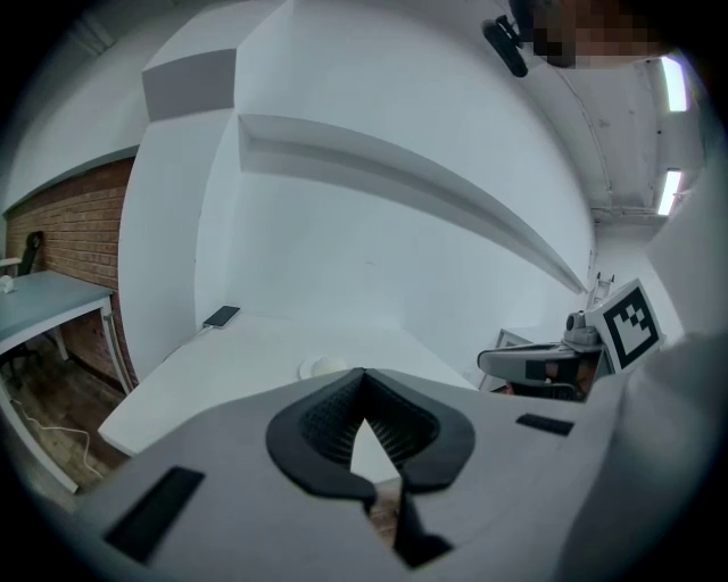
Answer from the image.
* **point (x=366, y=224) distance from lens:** 67.4 centimetres
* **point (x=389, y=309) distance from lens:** 77.4 centimetres
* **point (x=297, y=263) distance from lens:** 63.1 centimetres
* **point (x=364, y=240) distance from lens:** 68.4 centimetres
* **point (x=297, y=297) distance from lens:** 65.5 centimetres
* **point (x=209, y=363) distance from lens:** 30.5 centimetres
